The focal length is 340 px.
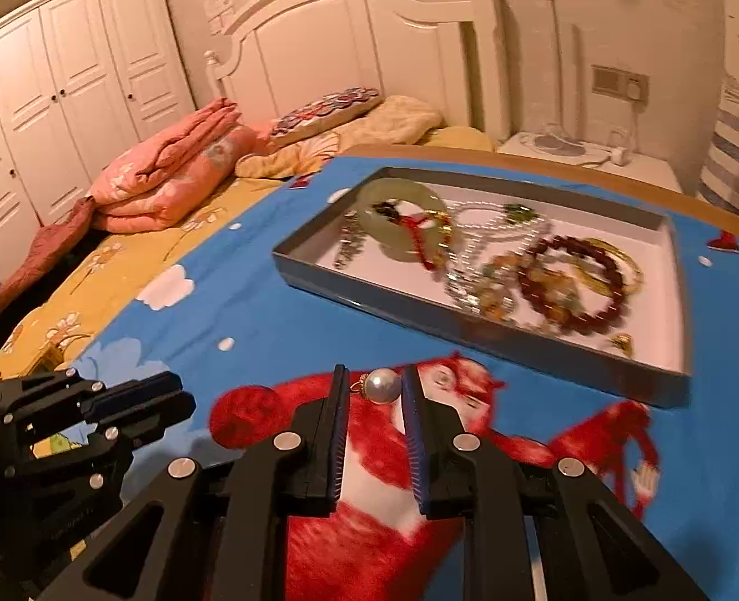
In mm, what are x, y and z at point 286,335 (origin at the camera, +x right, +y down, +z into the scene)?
(-58, 25, 234)

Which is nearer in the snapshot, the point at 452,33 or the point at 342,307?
the point at 342,307

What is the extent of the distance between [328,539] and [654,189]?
18.49 inches

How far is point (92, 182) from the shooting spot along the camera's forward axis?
1469 mm

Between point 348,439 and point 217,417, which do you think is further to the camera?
point 217,417

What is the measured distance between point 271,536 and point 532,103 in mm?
1132

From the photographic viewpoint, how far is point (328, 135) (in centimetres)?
87.1

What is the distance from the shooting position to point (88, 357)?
0.254 metres

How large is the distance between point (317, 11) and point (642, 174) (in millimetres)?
1213

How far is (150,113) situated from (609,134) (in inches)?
93.35

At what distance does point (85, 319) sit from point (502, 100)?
1.303 metres

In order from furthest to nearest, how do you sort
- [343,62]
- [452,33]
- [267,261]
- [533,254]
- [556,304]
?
[343,62]
[452,33]
[267,261]
[533,254]
[556,304]

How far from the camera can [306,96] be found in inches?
49.90

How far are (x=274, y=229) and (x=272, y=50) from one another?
1355mm

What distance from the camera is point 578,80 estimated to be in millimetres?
691

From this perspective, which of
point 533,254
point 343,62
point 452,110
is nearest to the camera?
point 533,254

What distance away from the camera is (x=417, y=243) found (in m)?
0.231

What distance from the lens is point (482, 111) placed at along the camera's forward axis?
3.033ft

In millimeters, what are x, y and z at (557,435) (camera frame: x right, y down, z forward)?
(94, 68, 143)

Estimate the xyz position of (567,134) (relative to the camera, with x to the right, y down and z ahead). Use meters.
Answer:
(0.601, -0.499, 0.822)

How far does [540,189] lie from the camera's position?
266 mm

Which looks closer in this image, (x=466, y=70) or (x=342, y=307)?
(x=342, y=307)

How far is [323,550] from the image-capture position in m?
0.124
